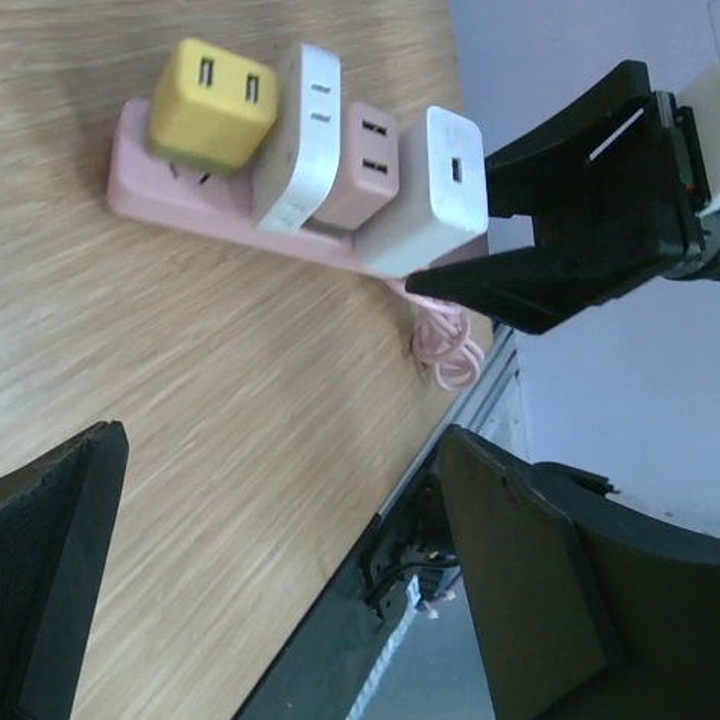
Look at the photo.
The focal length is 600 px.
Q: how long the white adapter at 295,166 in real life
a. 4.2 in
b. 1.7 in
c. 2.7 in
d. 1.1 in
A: c
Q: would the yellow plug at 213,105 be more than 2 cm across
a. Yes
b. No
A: a
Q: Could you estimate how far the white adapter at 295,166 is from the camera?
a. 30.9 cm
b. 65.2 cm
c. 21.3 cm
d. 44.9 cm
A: c
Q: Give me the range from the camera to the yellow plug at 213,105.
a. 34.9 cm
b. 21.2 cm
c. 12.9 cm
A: b
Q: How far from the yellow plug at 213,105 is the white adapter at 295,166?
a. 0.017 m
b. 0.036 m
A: b
